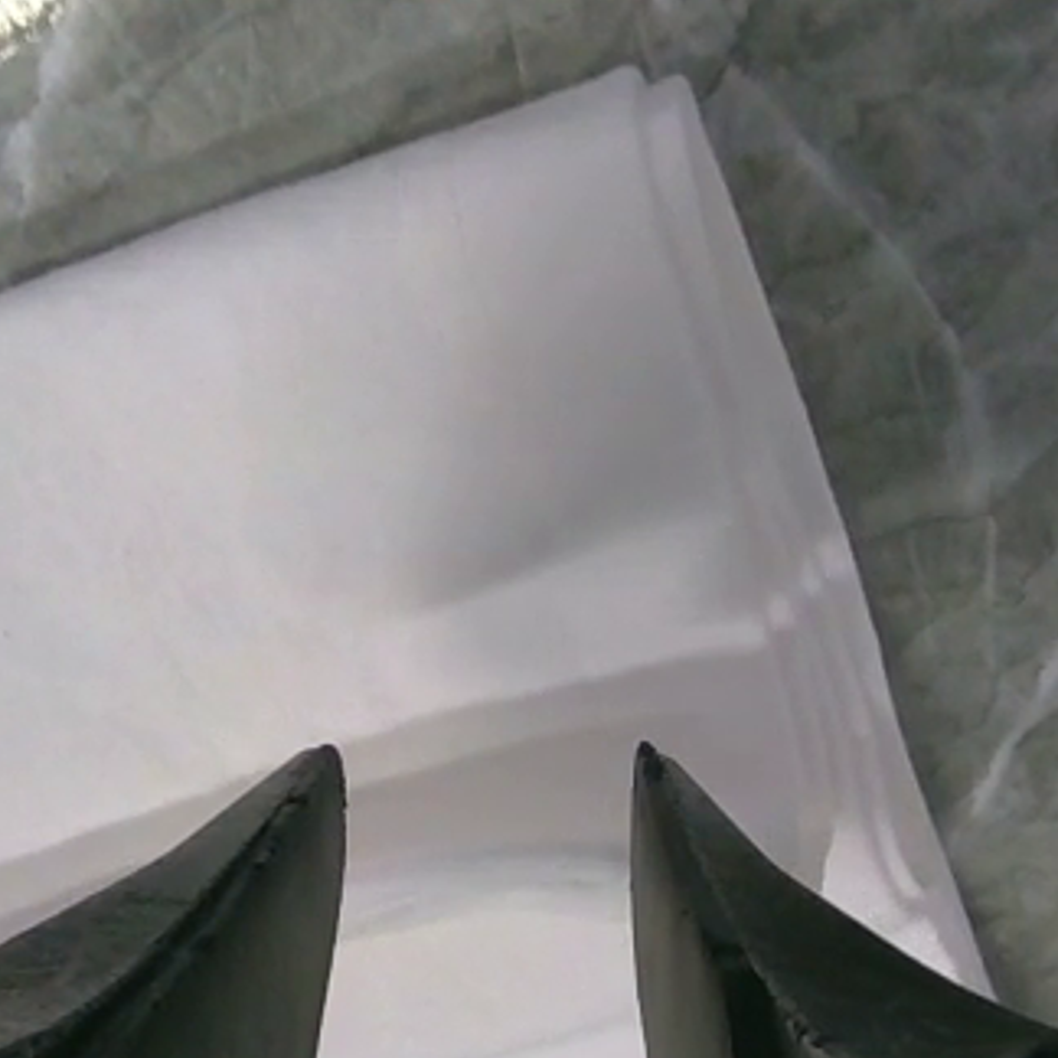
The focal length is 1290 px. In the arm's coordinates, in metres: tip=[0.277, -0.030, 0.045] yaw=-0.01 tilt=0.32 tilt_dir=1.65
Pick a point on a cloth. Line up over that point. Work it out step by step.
Cloth: pixel (413, 458)
Where the gripper would land: (500, 624)
Error right in the picture ≈ -0.011 m
Error up in the picture ≈ 0.025 m
Picture right, in the arm's axes = (cos(yaw), sin(yaw)) = (cos(-0.01), sin(-0.01)) = (1.000, -0.010)
Picture up, in the arm's axes = (-sin(yaw), cos(yaw)) = (0.010, 1.000)
Move = error right * picture right + error up * picture up = -0.011 * (1.000, -0.010) + 0.025 * (0.010, 1.000) = (-0.011, 0.025) m
New position = tip + move = (0.277, -0.030) + (-0.011, 0.025) = (0.266, -0.005) m
Distance to move = sqrt((-0.011)^2 + 0.025^2) = 0.027 m
Lined up to begin with (within 0.02 m)? 0.027 >= 0.02, so no
